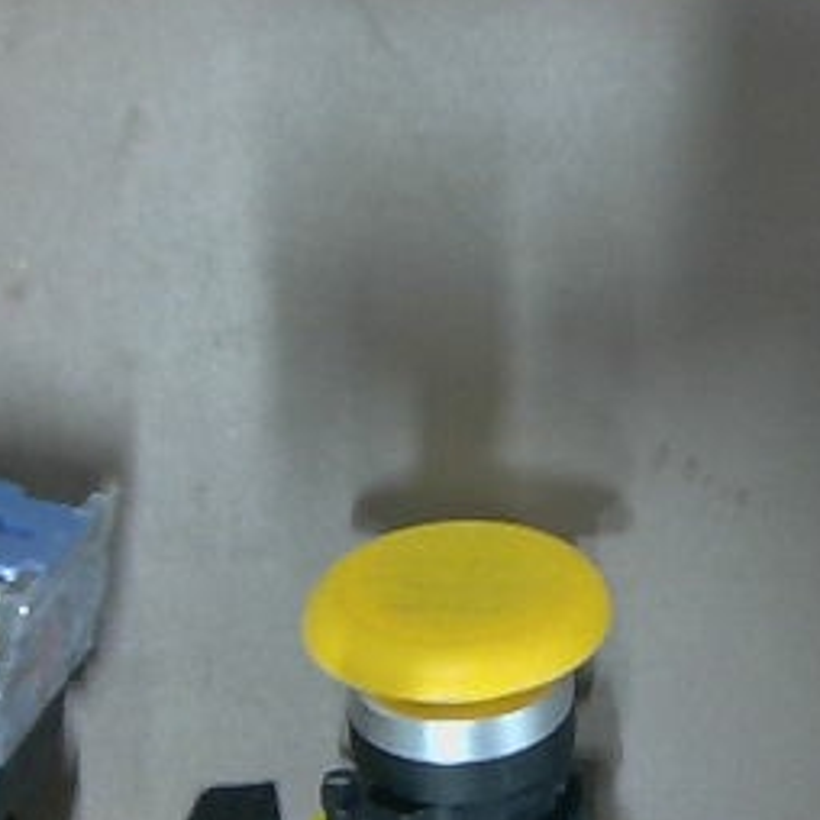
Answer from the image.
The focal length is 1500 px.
narrower than 80 millimeters, the yellow cap located at (450, 608)? Return a boolean.
true

